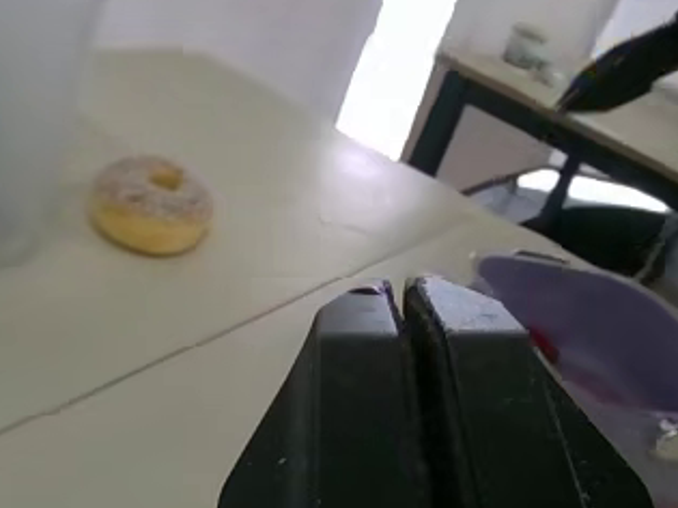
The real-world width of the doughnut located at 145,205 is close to 7.2 centimeters.
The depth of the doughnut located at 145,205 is 50.0 centimeters.
